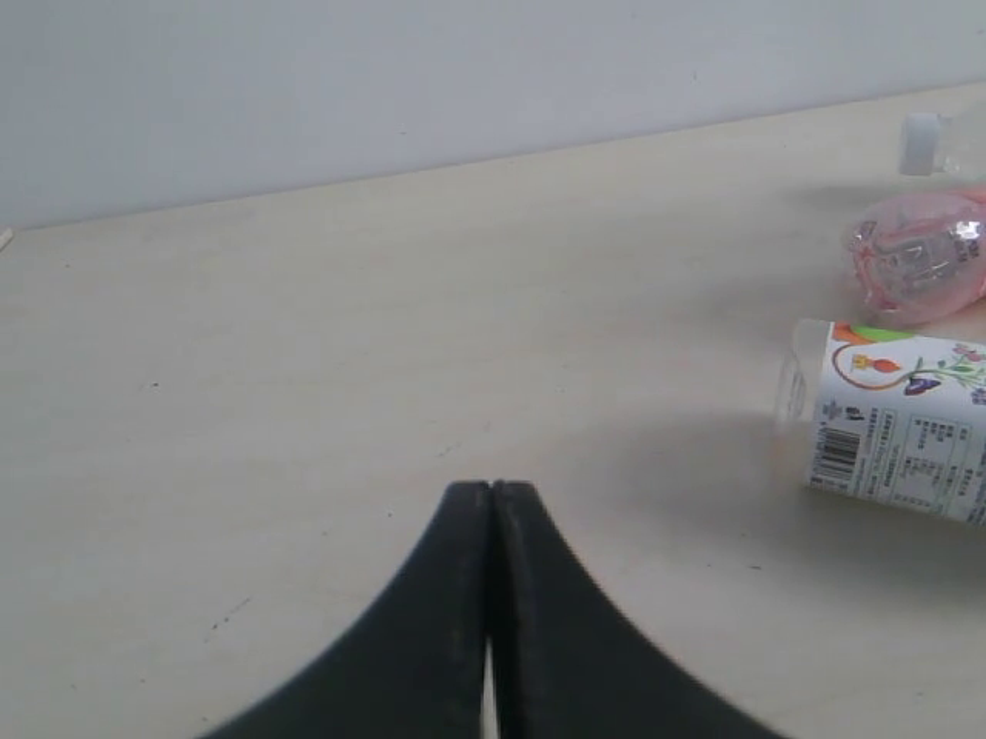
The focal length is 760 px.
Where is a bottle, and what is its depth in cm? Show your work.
Pixel: (882, 408)
Opposite edges: (874, 500), (900, 333)
Apparent size = sqrt((900 - 874)^2 + (500 - 333)^2) = 169 px
Physical size: about 6.8 cm
Depth = focal length * physical size / apparent size = 760 * 6.8 / 169 = 30.6 cm
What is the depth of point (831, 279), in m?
0.457
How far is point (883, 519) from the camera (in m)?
0.316
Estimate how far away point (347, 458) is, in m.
0.386
